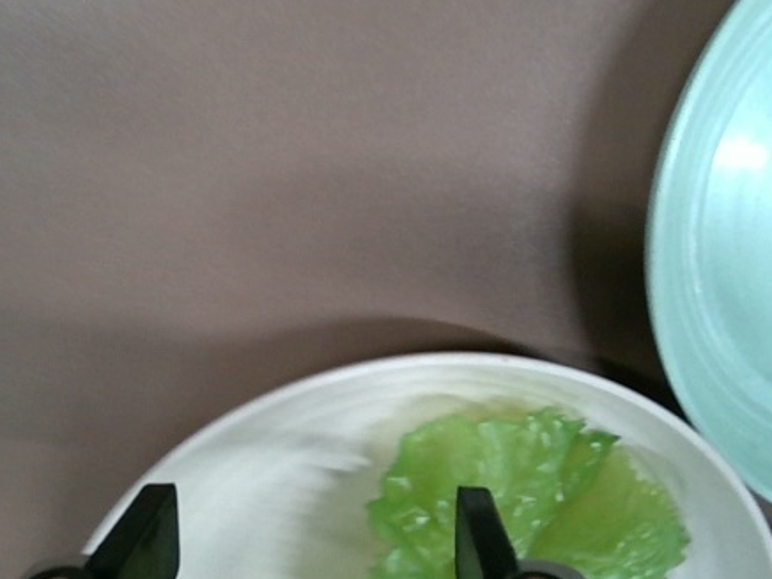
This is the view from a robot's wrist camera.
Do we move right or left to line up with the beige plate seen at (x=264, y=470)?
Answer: Easy: left.
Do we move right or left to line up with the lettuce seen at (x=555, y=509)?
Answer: Easy: right.
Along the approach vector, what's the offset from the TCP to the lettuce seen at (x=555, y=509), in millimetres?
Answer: 34 millimetres ahead.
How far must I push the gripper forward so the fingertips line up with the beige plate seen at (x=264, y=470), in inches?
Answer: 1.4 inches or so.
